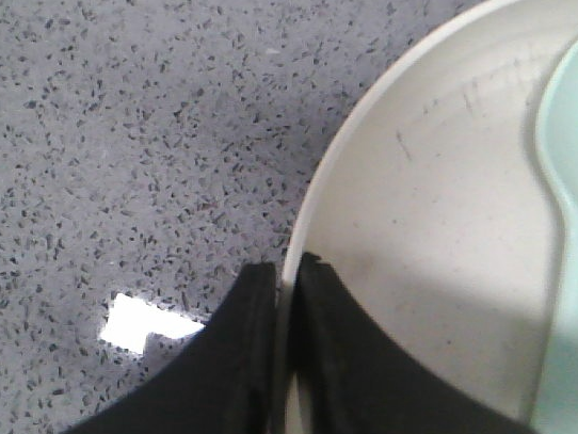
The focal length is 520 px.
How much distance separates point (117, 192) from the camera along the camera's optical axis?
0.169 metres

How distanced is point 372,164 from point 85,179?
0.303ft

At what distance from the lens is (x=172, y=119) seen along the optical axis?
170mm

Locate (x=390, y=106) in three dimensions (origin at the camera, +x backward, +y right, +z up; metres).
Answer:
(-0.144, 0.028, 0.031)

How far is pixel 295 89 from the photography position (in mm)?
170

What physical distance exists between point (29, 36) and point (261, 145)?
0.288 feet

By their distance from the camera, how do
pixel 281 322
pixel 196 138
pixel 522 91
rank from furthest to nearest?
pixel 196 138 → pixel 522 91 → pixel 281 322

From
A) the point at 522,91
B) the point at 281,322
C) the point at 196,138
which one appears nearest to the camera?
the point at 281,322

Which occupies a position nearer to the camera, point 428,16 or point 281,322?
point 281,322

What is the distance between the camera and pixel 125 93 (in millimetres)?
172

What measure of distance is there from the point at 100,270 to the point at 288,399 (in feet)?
0.266

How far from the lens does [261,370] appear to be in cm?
8.6

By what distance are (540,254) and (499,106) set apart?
4.6 cm

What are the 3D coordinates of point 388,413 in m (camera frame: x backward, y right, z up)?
(-0.065, 0.012, -0.023)

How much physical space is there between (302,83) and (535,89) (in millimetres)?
70

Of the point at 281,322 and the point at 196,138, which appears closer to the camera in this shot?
the point at 281,322

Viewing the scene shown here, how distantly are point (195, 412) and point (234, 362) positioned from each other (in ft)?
0.045

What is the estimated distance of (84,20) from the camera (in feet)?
0.571

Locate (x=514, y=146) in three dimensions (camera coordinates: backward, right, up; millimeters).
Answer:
(-154, 66, 21)

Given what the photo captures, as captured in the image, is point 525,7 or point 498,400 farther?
point 498,400

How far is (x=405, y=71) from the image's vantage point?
140 mm

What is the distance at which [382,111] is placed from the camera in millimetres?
144

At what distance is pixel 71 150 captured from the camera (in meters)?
0.170
